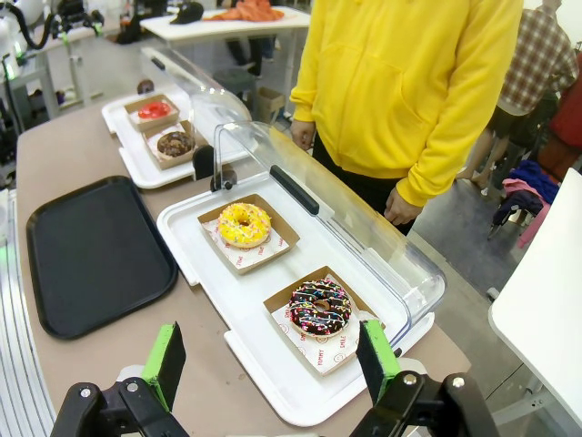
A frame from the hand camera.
### If a hand at the photo's centre retreats from the black tray at x=102, y=261, does it go left or right?
right

### Would turning the camera right reduce the error in centring the chocolate donut at x=175, y=145?
no

